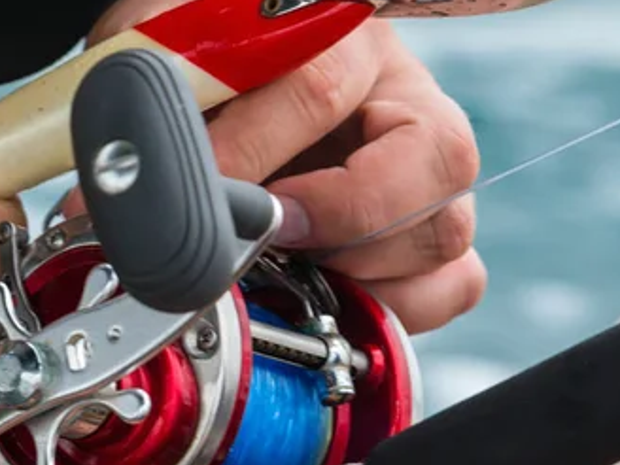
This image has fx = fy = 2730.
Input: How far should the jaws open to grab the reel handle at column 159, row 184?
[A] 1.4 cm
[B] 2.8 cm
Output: [B]
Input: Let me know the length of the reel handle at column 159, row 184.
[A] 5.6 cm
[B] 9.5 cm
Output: [A]
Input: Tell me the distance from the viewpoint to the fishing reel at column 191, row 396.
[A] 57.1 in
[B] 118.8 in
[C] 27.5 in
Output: [C]
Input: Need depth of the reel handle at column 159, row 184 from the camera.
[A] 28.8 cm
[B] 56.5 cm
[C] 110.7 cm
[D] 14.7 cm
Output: [B]
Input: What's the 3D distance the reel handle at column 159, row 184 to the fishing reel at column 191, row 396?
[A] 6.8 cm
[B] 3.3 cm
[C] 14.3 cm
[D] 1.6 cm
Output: [C]
